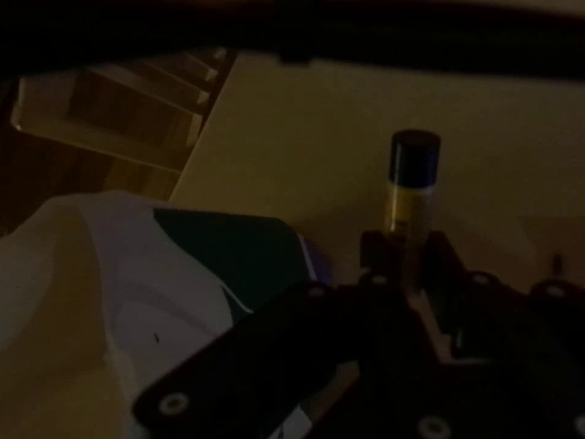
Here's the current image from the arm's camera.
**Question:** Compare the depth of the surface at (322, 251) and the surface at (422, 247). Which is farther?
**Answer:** The surface at (322, 251).

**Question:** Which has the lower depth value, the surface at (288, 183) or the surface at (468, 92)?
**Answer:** The surface at (468, 92).

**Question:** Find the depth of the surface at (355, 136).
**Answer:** 56.4 cm.

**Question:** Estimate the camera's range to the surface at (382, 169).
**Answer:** 54.8 cm.

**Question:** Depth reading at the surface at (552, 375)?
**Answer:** 7.9 cm.

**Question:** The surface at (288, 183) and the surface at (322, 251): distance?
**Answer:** 10.2 cm.

